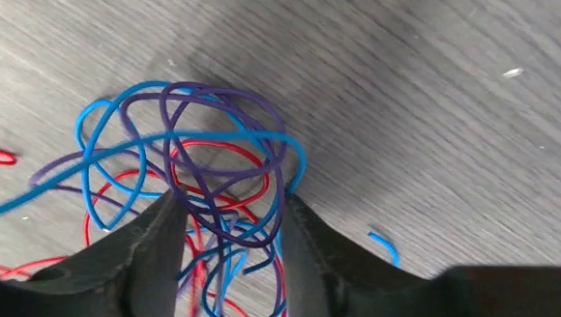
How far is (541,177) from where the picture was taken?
0.130 m

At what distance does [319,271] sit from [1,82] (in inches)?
5.13

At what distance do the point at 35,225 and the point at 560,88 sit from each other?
213 millimetres

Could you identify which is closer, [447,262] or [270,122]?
[270,122]

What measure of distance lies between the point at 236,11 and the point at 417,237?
10.1cm

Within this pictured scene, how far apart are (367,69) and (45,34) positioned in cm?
9.7

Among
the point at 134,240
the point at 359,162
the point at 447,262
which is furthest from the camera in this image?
the point at 447,262

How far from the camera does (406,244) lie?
15.8cm

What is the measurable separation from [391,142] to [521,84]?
36 millimetres

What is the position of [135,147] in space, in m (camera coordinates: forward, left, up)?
(0.147, 0.052, 0.004)

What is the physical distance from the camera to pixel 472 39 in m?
0.106

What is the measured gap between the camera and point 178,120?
0.136 meters

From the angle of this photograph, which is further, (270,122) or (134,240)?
(270,122)

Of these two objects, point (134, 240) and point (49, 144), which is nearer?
point (134, 240)

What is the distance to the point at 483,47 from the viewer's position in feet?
0.352

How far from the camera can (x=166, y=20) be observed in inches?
4.49

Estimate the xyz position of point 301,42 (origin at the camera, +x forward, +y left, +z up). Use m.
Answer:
(0.113, -0.005, 0.031)

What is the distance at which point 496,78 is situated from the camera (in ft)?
0.367

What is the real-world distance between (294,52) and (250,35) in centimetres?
1.3

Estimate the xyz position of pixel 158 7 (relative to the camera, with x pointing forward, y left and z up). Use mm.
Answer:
(112, 34, 42)

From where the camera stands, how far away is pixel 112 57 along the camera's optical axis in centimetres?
12.5

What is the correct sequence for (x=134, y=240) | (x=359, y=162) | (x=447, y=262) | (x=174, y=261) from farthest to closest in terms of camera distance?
(x=447, y=262) > (x=359, y=162) > (x=174, y=261) > (x=134, y=240)

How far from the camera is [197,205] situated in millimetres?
153
